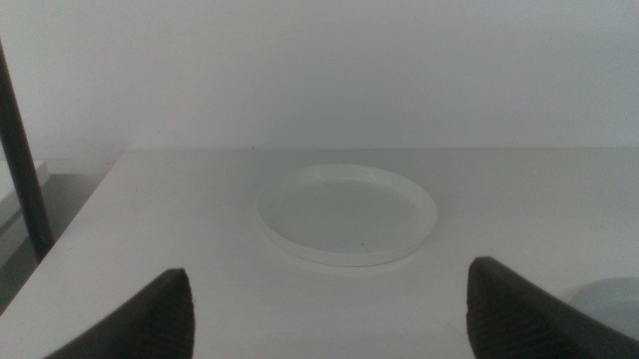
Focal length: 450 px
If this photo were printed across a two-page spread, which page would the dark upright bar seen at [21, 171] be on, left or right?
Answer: left
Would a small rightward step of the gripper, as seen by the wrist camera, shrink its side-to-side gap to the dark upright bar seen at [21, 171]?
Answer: no
